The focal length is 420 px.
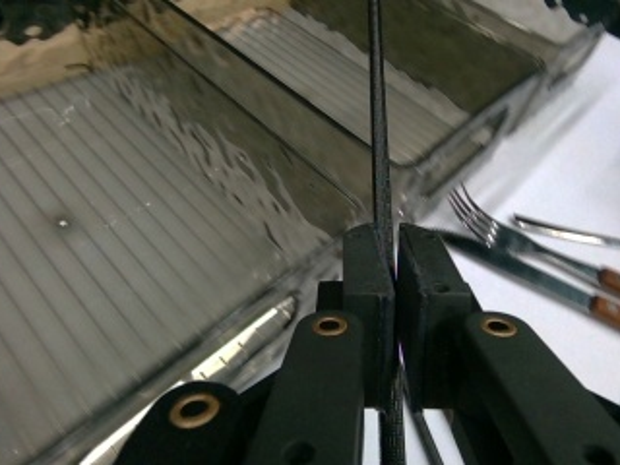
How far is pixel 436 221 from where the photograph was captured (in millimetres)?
260

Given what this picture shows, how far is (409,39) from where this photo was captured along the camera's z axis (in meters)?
0.315

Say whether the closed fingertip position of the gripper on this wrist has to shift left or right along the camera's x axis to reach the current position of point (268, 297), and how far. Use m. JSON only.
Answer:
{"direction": "left", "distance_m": 0.034}

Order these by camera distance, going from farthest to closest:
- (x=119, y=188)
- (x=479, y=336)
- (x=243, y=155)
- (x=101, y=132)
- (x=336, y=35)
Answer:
(x=336, y=35) > (x=101, y=132) > (x=119, y=188) > (x=243, y=155) > (x=479, y=336)

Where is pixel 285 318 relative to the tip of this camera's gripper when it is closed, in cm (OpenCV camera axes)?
(-3.0, 2.7, 5.7)

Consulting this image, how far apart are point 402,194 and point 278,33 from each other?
247mm

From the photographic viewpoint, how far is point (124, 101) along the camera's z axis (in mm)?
292

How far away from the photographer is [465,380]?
0.071m

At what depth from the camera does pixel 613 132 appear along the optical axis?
345 mm

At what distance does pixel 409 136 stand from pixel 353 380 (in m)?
0.271

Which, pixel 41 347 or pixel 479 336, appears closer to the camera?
pixel 479 336

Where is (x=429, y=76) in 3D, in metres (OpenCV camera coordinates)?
(0.094, -0.123, 0.323)

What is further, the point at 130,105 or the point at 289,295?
the point at 130,105

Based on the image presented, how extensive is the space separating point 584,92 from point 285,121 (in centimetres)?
33.0

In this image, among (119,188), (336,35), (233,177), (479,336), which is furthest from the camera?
(336,35)

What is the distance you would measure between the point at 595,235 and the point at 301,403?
11.47 inches

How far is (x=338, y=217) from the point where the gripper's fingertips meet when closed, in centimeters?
6.3

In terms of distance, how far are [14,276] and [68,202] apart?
4.7 centimetres

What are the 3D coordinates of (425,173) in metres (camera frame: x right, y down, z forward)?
(0.056, -0.028, 0.199)

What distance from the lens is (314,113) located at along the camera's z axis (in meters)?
0.191

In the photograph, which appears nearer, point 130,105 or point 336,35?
point 130,105

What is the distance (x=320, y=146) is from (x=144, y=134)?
0.437 ft

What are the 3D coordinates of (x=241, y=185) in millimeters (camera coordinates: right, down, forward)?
(-35, -25, 226)

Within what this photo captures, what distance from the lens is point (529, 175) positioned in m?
0.299

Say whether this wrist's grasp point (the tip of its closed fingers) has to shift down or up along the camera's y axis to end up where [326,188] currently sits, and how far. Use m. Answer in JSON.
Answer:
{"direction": "up", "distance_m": 0.025}

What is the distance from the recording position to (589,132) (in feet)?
1.114

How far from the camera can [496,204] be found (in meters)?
0.277
